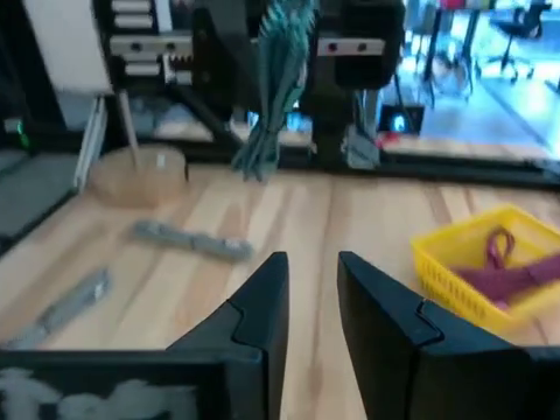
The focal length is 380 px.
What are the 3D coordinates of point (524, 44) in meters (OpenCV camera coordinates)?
(2.444, -1.649, 3.716)

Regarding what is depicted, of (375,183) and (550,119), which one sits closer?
(375,183)

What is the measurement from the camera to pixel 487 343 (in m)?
0.060

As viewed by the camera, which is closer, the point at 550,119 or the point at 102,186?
the point at 102,186

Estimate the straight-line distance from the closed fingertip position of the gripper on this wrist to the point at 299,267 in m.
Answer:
0.323

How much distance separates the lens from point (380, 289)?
3.22 inches

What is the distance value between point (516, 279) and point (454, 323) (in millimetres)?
340

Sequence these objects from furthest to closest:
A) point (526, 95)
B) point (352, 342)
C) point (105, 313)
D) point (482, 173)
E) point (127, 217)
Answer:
point (526, 95)
point (482, 173)
point (127, 217)
point (105, 313)
point (352, 342)

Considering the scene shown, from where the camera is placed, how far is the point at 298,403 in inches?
11.67

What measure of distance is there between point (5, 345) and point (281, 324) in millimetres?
363

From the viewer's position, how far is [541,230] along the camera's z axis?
396 millimetres

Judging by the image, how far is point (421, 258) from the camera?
370 millimetres

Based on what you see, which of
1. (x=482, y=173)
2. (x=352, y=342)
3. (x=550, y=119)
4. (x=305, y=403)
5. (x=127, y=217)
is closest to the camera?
(x=352, y=342)

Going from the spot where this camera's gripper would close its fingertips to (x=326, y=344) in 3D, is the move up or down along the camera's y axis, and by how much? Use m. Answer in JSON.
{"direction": "down", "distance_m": 0.103}

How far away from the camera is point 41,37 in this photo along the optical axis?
423mm

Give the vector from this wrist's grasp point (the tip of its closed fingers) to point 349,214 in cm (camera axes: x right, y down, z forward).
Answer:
(8.2, -1.3, 40.6)

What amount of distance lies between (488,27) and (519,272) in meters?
4.269

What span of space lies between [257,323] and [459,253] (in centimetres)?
40.0

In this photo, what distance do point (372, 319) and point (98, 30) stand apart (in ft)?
0.767

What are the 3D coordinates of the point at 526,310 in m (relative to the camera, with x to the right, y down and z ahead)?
(0.206, 0.084, 0.312)

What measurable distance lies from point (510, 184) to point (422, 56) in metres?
3.469

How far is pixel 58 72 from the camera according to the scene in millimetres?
439

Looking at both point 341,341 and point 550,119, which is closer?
point 341,341

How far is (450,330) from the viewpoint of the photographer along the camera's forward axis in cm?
6.4

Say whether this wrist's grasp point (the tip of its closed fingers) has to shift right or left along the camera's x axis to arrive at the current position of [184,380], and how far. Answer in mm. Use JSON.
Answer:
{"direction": "left", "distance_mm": 21}

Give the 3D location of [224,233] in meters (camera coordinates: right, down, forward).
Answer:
(-0.070, 0.030, 0.482)

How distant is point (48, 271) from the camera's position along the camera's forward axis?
42.4 centimetres
